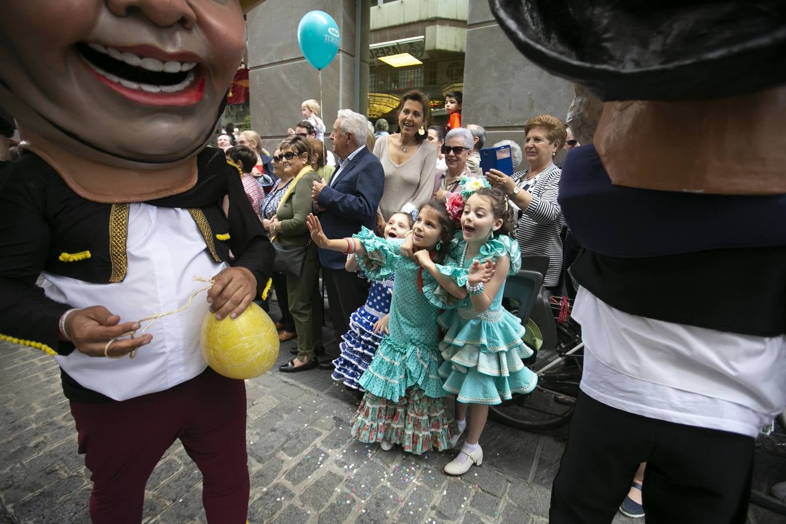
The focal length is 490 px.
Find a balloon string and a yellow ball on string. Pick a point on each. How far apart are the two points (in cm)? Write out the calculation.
Balloon string: at (179, 310), depth: about 112.6 cm
Yellow ball on string: at (240, 343), depth: about 109.9 cm
Difference across the image: about 16.4 cm
Depth difference = 112.6 - 109.9 = 2.7 cm
Distance = sqrt(difference across the image^2 + depth difference^2) = sqrt(16.4^2 + 2.7^2) = 16.6 cm
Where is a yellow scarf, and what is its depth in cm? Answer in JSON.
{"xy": [291, 188], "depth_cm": 236.4}
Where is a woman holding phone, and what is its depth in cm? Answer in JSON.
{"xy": [538, 195], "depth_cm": 208.3}
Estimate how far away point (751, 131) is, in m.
0.850
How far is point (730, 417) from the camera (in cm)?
95.3
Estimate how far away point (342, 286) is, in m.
2.294
